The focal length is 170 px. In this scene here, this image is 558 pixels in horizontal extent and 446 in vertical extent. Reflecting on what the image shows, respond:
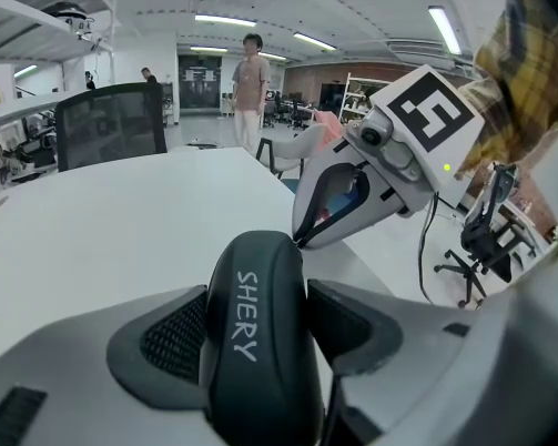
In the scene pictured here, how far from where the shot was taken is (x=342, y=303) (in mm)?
73

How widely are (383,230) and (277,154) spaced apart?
1.57 metres

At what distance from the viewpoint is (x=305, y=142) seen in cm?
109.5

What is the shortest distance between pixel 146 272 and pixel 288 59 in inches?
280.89

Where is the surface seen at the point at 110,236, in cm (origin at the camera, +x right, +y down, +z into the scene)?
(-21.4, 2.5, 15.3)

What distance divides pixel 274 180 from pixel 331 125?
2235 mm

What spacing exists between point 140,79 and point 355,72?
602.5 cm

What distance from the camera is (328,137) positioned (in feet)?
6.37

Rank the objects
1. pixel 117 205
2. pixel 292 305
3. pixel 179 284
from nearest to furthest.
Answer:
pixel 292 305, pixel 179 284, pixel 117 205

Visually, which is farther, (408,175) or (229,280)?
(408,175)

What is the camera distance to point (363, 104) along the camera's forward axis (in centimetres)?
362.2

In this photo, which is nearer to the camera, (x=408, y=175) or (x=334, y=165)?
(x=408, y=175)

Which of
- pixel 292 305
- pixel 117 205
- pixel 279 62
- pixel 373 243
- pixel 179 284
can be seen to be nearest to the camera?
pixel 292 305

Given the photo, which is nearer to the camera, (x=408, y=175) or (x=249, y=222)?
(x=408, y=175)

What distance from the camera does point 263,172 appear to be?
0.35 metres

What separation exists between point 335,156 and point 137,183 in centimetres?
33.6

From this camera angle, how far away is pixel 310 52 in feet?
12.87

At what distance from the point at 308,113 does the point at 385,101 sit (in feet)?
20.29

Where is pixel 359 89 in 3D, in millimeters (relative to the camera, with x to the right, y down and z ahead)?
(2298, -3461, 3526)

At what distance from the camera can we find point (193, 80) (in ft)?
12.26

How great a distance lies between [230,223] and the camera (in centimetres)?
22.1

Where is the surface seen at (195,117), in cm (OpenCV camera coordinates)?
(-267.6, -348.7, 442.7)

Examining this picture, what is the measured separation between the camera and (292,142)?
1087 mm
